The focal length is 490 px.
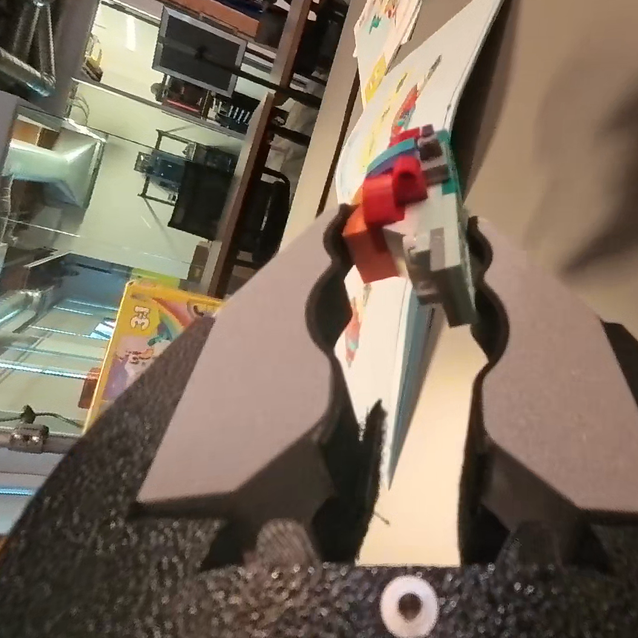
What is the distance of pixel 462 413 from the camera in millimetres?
175

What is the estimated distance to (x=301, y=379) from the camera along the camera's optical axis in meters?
0.08

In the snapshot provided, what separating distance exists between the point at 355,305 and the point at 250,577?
22.5 cm

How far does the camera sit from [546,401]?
0.07 m

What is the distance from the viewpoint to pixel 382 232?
0.12m

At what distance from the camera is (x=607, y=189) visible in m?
0.13

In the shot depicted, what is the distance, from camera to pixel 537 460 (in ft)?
0.22

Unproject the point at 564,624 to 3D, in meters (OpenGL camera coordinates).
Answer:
(0.025, -0.030, -0.048)

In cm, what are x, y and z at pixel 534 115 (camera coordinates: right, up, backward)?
(8.3, 7.7, -16.7)

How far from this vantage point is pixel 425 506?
0.19m

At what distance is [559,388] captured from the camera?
0.07 meters

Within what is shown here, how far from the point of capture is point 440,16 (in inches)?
11.03

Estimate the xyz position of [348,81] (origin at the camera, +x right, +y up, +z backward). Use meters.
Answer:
(0.035, 0.242, -0.476)
